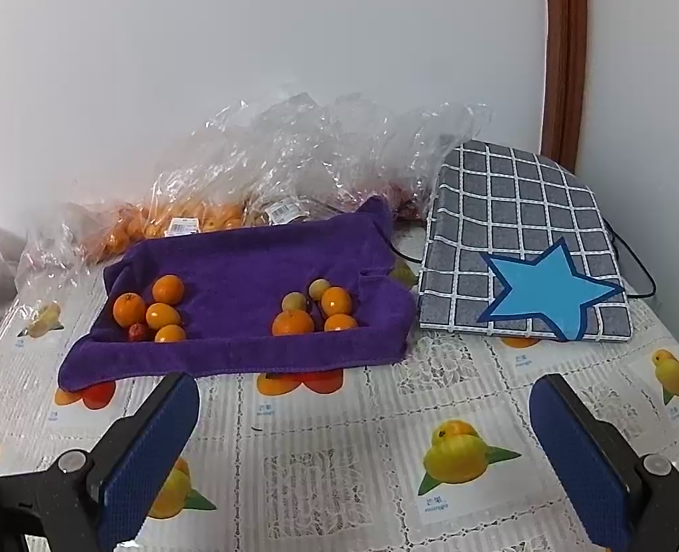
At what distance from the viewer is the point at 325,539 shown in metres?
0.256

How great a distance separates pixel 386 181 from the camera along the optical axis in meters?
0.540

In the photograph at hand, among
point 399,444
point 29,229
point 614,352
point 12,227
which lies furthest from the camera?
point 12,227

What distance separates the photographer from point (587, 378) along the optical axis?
13.27 inches

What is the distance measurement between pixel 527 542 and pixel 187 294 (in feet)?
1.492

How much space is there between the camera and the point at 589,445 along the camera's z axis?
7.4 centimetres

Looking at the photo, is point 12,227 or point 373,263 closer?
point 373,263

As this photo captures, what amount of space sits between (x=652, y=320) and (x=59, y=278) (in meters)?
0.810

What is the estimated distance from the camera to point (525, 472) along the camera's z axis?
10.80 inches

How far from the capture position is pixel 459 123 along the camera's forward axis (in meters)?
0.527

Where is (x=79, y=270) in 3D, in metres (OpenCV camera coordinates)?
(-0.394, -0.004, 0.531)

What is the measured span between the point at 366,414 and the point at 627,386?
0.255m

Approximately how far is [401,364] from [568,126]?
55.0cm

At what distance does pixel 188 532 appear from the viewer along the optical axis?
0.262 metres

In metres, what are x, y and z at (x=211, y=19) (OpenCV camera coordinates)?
(-0.205, -0.390, 0.521)

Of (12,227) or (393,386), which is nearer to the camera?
(393,386)

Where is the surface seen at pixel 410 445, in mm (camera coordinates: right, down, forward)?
(57, 141, 316)

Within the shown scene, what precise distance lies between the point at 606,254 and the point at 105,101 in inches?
30.93

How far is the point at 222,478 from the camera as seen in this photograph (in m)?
0.304

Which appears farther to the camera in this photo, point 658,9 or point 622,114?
point 622,114

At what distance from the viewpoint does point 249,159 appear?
0.608 m

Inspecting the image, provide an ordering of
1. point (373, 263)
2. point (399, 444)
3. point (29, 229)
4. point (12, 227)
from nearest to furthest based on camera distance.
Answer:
point (399, 444)
point (373, 263)
point (29, 229)
point (12, 227)

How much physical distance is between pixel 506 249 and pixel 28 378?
0.622 metres
